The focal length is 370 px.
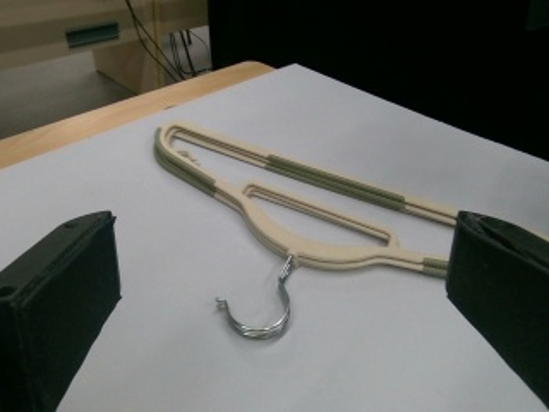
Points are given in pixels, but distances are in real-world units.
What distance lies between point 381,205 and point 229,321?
0.206 m

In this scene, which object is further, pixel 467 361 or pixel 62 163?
pixel 62 163

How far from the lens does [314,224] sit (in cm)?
35.9

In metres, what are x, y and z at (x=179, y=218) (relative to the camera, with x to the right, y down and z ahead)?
(-0.089, 0.012, 0.342)

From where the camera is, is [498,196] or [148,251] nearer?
[148,251]

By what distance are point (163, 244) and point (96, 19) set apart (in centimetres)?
136.9

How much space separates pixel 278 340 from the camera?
10.37 inches

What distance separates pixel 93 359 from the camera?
23.4 centimetres

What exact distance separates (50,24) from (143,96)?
3.255 ft

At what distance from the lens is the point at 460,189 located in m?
0.427

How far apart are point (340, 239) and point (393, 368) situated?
0.395 ft

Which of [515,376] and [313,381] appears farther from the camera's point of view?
[515,376]

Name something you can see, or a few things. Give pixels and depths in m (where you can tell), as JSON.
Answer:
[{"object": "hook", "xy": [270, 332], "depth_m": 0.265}, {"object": "hanger", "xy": [309, 198]}]

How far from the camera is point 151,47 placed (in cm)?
156.3

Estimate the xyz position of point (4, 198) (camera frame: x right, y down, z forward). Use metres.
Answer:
(-0.258, -0.007, 0.334)

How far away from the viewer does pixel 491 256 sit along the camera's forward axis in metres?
0.082

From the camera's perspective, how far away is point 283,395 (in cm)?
23.6

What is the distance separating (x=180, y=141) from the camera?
1.443ft
